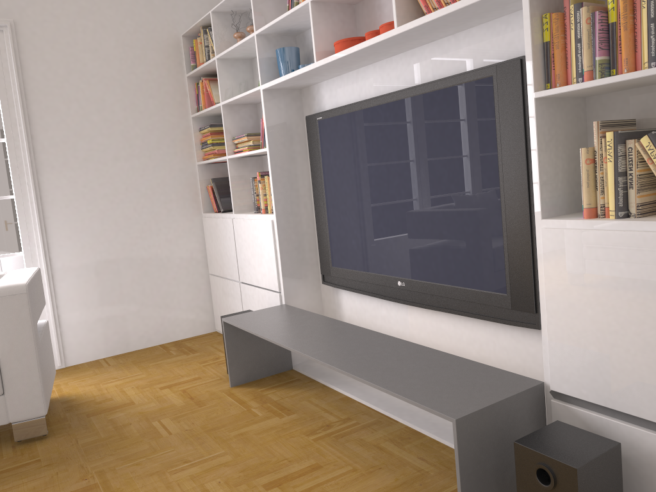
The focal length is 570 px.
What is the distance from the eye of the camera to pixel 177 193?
4655 millimetres

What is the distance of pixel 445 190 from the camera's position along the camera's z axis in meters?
2.59

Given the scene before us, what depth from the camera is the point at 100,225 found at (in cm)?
435

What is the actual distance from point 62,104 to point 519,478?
12.8 ft

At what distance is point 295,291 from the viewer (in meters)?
3.73

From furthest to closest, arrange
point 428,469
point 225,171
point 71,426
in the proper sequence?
point 225,171, point 71,426, point 428,469

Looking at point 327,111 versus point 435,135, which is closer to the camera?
point 435,135

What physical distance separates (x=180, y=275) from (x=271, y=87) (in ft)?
6.36

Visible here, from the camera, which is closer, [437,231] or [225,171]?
[437,231]

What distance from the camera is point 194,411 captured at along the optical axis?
10.4ft

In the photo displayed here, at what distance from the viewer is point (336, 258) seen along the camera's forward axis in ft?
11.4

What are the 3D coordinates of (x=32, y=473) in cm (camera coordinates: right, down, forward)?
(-137, 111, 264)

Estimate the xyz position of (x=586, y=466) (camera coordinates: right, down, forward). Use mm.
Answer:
(707, 636, 1553)

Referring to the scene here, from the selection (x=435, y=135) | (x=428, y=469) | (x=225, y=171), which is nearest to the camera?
(x=428, y=469)

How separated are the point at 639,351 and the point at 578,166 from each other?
684 millimetres

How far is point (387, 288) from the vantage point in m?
3.09

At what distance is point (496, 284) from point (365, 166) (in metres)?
1.02

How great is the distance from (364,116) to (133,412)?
6.92 feet

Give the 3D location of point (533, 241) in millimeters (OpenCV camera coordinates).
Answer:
(809, 28, 2231)

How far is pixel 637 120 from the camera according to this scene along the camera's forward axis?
190 cm

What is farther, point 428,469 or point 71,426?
point 71,426

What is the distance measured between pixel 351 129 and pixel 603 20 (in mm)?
1606

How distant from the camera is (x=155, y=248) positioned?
4577 millimetres
